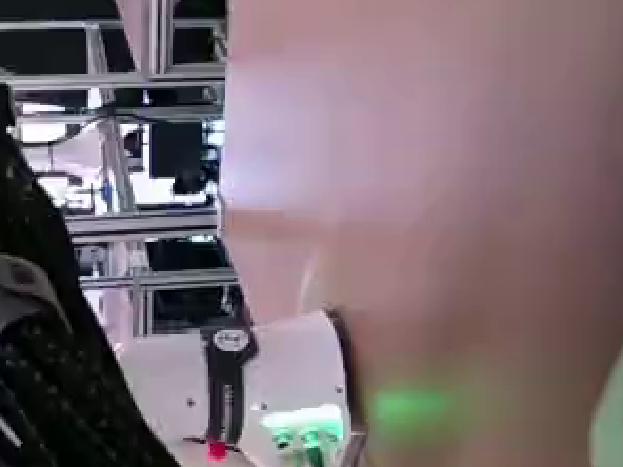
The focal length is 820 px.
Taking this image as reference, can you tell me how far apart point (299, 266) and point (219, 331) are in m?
0.212

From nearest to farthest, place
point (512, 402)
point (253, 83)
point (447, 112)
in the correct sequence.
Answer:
point (512, 402), point (447, 112), point (253, 83)

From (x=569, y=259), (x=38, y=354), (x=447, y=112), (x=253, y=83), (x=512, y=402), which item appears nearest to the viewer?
(x=38, y=354)

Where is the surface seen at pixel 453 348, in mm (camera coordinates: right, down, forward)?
(107, 89, 649)

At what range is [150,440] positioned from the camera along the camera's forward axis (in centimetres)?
17.9

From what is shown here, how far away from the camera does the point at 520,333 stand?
55.6 centimetres

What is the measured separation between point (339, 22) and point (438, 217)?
298 millimetres

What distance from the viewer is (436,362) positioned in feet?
2.225

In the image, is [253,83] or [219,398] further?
[253,83]

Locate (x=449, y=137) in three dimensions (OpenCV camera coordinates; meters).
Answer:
(0.102, -0.072, 0.643)

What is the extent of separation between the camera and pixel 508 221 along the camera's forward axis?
0.568 metres

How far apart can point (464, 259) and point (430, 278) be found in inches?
2.42

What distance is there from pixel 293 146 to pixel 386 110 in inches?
12.08

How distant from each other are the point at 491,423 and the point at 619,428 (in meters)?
0.145

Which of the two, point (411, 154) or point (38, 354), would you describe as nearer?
point (38, 354)

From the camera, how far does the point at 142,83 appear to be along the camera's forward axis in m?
2.161

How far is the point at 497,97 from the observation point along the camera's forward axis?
1.883 feet

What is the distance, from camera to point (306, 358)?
2.811 ft

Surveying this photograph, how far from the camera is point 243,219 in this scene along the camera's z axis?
4.467ft

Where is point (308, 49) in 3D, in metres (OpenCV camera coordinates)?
(-0.006, -0.216, 0.975)

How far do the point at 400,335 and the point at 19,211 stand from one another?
580 millimetres

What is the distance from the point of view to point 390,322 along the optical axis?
76.7 centimetres

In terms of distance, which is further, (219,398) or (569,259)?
(219,398)
